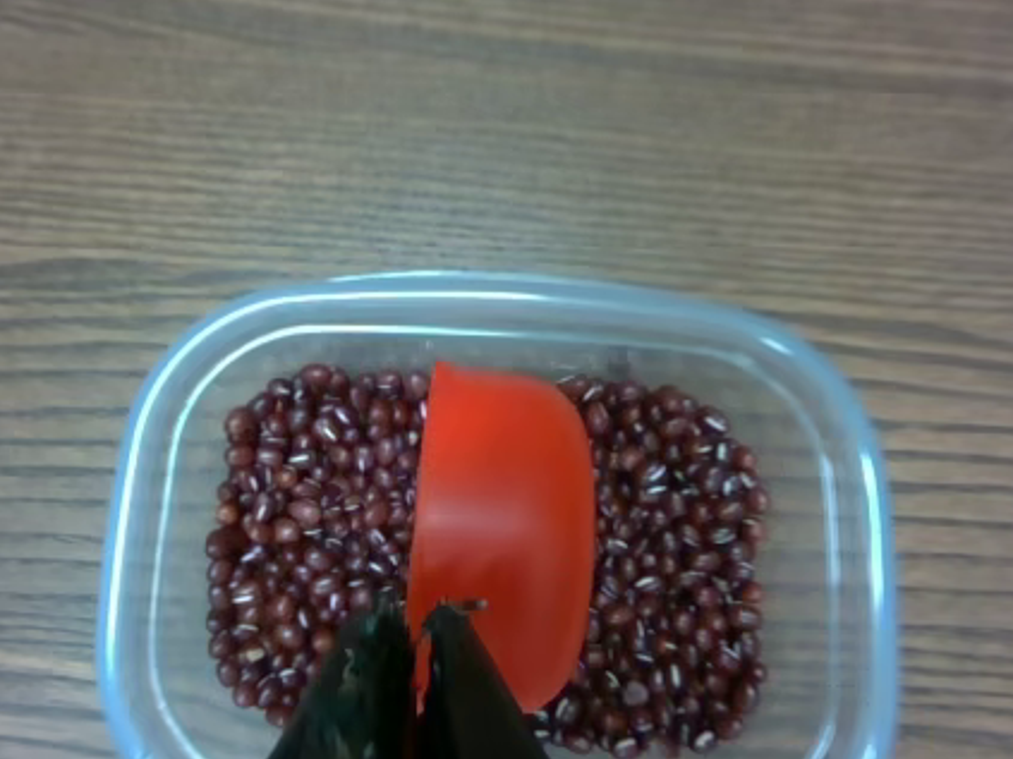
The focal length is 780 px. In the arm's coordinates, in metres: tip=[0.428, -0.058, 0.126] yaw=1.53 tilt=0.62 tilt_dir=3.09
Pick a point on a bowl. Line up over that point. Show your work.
Bowl: pixel (544, 326)
Where the gripper would land: (426, 573)
Gap right in the image ≈ 0.025 m
Gap up in the image ≈ 0.057 m
Image right, in the arm's axes = (cos(yaw), sin(yaw)) = (cos(1.53), sin(1.53)) = (0.041, 0.999)
Image up, in the arm's axes = (-sin(yaw), cos(yaw)) = (-0.999, 0.041)
Move = gap right × image right + gap up × image up = 0.025 × (0.041, 0.999) + 0.057 × (-0.999, 0.041) = (-0.056, 0.027) m
Goal = tip + move = (0.428, -0.058) + (-0.056, 0.027) = (0.372, -0.031) m
Length of the move = √((-0.056)² + 0.027²) = 0.062 m
Lined up before moving (within 0.02 m)? 0.062 ≥ 0.02, so no
